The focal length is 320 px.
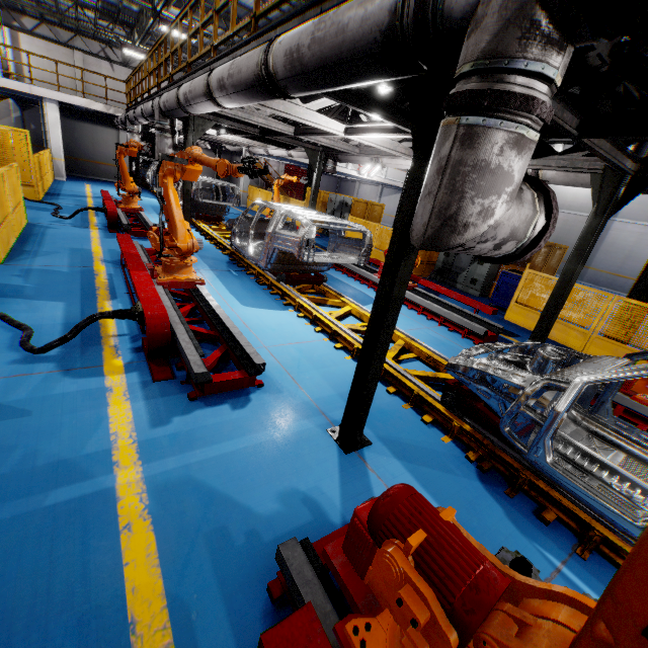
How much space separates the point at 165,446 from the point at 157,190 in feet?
12.8

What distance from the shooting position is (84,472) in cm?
260

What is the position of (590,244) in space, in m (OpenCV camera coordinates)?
(3.91, -1.17, 4.75)

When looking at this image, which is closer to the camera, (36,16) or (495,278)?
(495,278)

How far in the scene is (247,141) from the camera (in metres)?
12.7

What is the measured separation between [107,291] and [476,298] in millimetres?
10530

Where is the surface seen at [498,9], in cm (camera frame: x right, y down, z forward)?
(77, -138, 143)

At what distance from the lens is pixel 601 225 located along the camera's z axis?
4.66 metres

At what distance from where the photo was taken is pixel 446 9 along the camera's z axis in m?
1.64

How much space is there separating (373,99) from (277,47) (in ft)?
4.95

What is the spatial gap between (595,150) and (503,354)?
8.65 feet

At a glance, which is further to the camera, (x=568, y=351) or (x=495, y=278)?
(x=495, y=278)

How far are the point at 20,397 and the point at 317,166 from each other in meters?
9.40

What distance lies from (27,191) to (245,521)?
14752 mm

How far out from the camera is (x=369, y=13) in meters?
2.04

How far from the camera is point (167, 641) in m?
1.80

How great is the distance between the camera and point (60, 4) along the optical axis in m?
19.1

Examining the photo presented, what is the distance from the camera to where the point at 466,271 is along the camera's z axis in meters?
11.6

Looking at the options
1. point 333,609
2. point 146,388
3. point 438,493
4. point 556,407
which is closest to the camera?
point 333,609

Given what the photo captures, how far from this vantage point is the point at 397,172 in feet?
98.1

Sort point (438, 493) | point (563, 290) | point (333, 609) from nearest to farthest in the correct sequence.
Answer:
point (333, 609) → point (438, 493) → point (563, 290)

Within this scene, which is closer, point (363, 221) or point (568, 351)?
point (568, 351)

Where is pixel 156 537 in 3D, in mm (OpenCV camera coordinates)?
(-1174, 1493, 2270)
